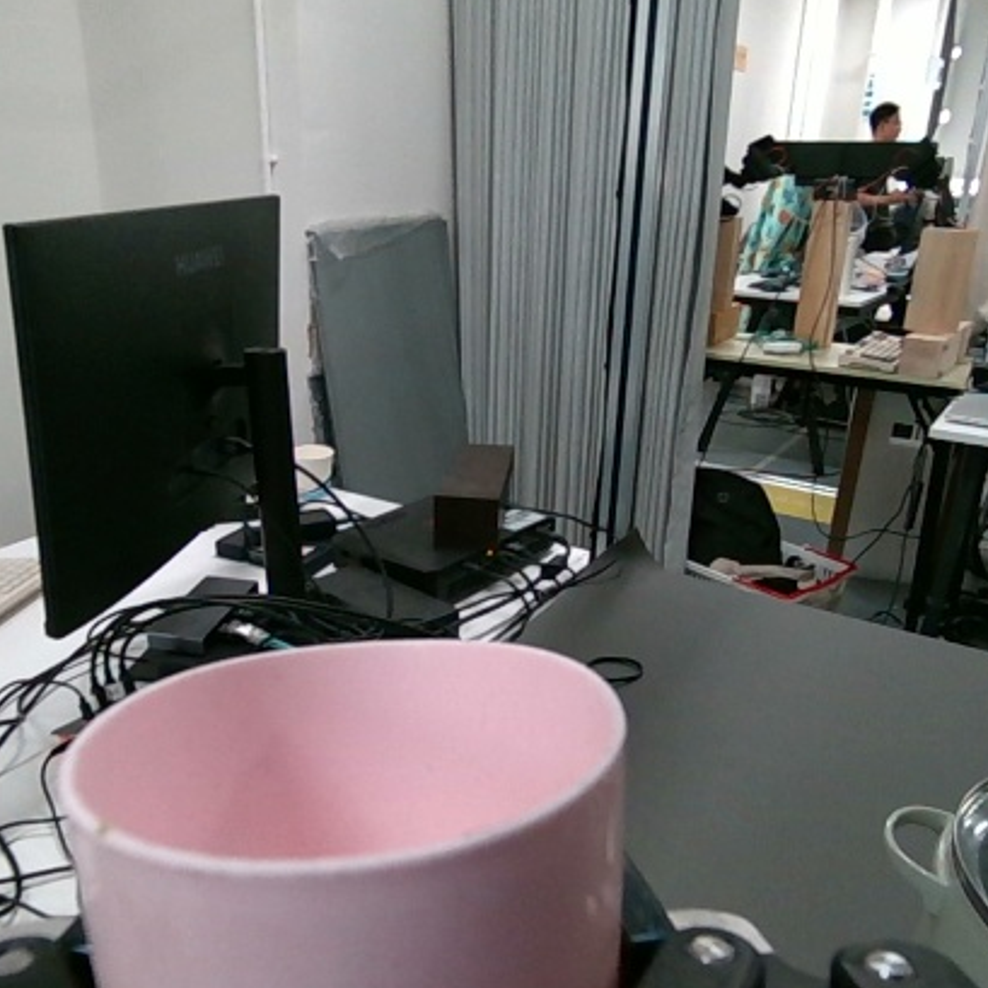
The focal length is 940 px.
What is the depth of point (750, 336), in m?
2.720
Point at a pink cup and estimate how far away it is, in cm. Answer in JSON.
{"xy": [411, 919], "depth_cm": 9.1}
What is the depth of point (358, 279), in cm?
225.6
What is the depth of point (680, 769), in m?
0.826
